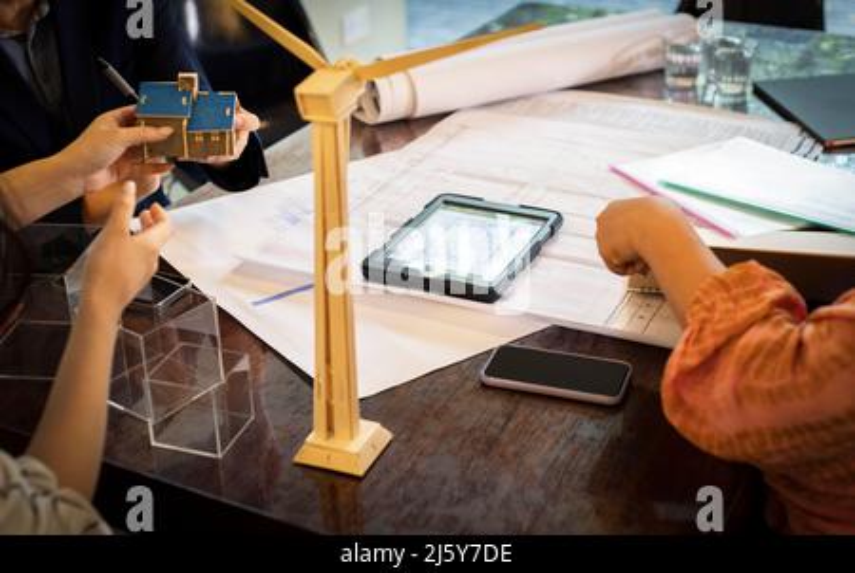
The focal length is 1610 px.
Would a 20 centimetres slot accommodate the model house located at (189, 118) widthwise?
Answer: Yes
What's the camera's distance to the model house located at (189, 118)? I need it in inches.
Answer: The model house located at (189, 118) sits about 70.5 inches away.
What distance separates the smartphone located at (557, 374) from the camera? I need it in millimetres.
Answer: I'd say 1655 millimetres.
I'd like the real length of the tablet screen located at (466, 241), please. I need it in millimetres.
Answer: It measures roughly 180 millimetres.
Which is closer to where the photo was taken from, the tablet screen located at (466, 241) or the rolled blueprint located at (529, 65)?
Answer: The tablet screen is closer to the camera.
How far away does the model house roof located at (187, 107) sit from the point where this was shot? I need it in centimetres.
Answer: Maybe 178.9 centimetres.
